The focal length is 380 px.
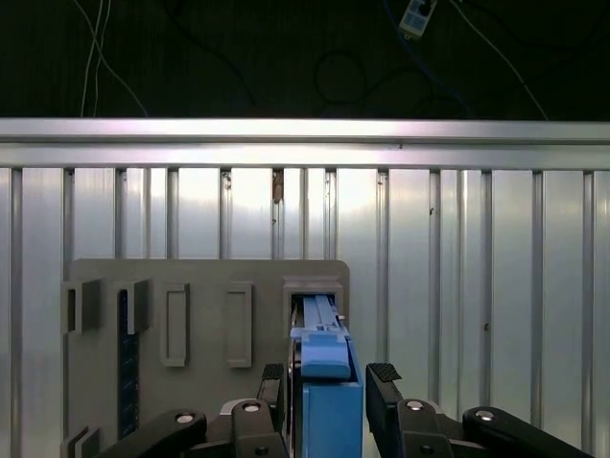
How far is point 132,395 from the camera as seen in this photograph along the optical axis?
0.27 metres

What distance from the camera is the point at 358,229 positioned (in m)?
0.29

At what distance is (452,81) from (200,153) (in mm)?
1051

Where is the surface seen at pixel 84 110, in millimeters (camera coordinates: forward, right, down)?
(1123, -655, -351)

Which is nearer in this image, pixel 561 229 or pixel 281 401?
pixel 281 401

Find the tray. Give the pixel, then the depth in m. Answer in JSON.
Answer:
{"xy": [209, 287], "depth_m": 0.279}

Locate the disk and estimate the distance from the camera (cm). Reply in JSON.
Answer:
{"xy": [329, 407], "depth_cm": 12.9}

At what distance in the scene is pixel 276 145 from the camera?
29.2cm

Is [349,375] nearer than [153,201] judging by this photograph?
Yes

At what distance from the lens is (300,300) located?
0.25m

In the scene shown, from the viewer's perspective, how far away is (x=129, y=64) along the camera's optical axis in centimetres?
112.5

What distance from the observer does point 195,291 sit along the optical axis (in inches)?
10.99

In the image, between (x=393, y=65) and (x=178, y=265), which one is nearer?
(x=178, y=265)

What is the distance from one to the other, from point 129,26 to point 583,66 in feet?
4.46

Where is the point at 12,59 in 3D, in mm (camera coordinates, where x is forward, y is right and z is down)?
(1127, -873, -508)

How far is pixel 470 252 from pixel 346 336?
0.18 m

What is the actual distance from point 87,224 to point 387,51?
1064 mm

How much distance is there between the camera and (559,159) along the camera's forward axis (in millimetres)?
292

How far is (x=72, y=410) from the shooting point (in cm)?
27.9
